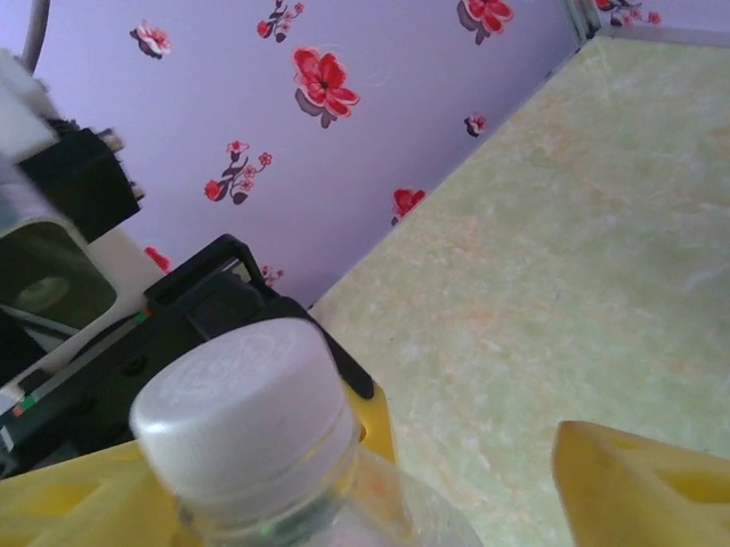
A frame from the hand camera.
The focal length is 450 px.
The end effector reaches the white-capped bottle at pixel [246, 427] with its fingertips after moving 0.7 inches to the left, 1.1 inches up and 0.9 inches back.
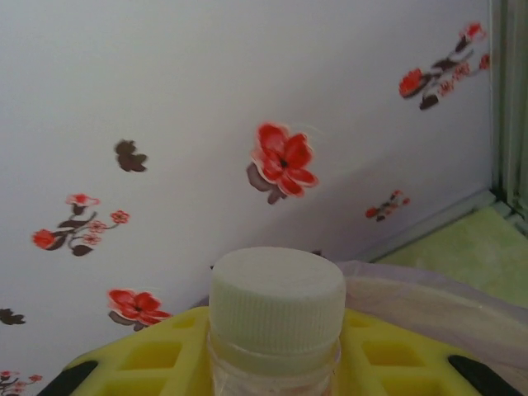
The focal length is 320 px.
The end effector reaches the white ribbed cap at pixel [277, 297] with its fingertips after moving 0.0 inches to the right, 1.1 inches up and 0.8 inches back.
